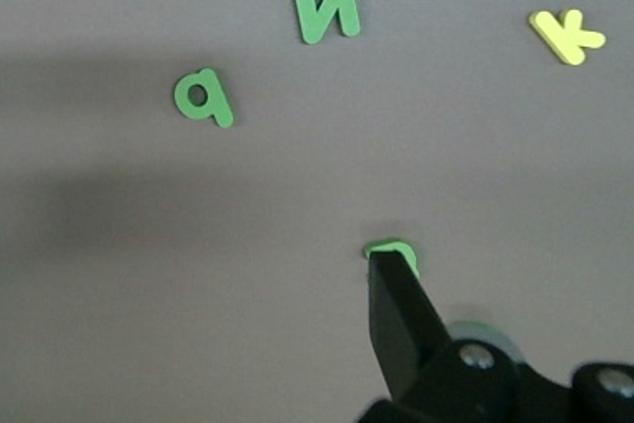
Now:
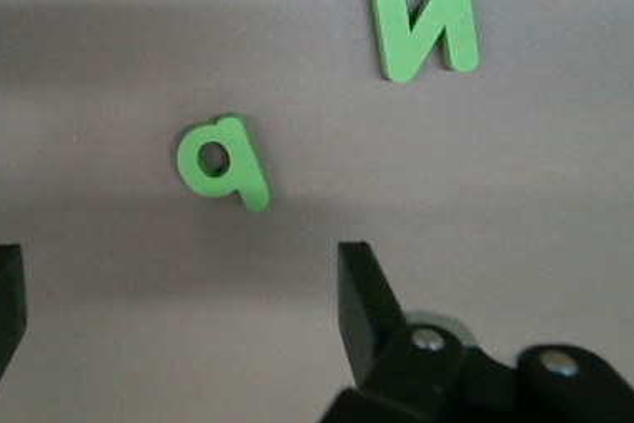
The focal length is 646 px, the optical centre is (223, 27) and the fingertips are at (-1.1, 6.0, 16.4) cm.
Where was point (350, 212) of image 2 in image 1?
[287, 126]
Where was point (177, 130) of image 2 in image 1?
[174, 79]
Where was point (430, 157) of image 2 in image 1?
[334, 90]
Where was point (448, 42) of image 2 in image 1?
[340, 18]
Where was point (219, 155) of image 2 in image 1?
[201, 92]
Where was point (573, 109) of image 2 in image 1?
[424, 57]
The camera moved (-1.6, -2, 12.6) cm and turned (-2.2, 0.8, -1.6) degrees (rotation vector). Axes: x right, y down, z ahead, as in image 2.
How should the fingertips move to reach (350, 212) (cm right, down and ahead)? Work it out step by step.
Same point in image 1: (287, 126)
Lens distortion: small
Without the rotation = (287, 126) rotated by (2.2, -0.8, 1.6) degrees = (275, 102)
Shift in y = 102 - 212 = -110 px
Pixels from centre = 102 - 27 = 75 px
Depth = (focal length × move down - pixels from centre × move ahead) / shift = (646 × (-2) - 75 × 12.6) / (-110) = (-1292 - 945) / (-110) = -2237 / (-110) = 20.3 cm
Right of the camera = (x - centre x) × depth / focal length = (350 - 223) × 20.3 / 646 = 4.0 cm
Down from the camera = (y - centre y) × depth / focal length = (212 - 27) × 20.3 / 646 = 5.8 cm
Offset = (right, down, depth) - fingertips = (4.0, 5.8, 20.3) - (-1.1, 6.0, 16.4) = (5.1, -0.2, 3.9) cm
Between the fingers? no
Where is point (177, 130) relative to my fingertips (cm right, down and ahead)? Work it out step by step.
Same point in image 1: (174, 79)
Lens distortion: small
Without the rotation = (174, 79) rotated by (2.2, -0.8, 1.6) degrees = (164, 53)
Shift in y = 53 - 130 = -77 px
Pixels from centre = 53 - 27 = 26 px
Depth = (focal length × move down - pixels from centre × move ahead) / shift = (646 × (-2) - 26 × 12.6) / (-77) = (-1292 - 327.6) / (-77) = -1619.6 / (-77) = 21.0 cm
Right of the camera = (x - centre x) × depth / focal length = (177 - 223) × 21.0 / 646 = -1.5 cm
Down from the camera = (y - centre y) × depth / focal length = (130 - 27) × 21.0 / 646 = 3.3 cm
Offset = (right, down, depth) - fingertips = (-1.5, 3.3, 21.0) - (-1.1, 6.0, 16.4) = (-0.4, -2.7, 4.6) cm
Between the fingers? no
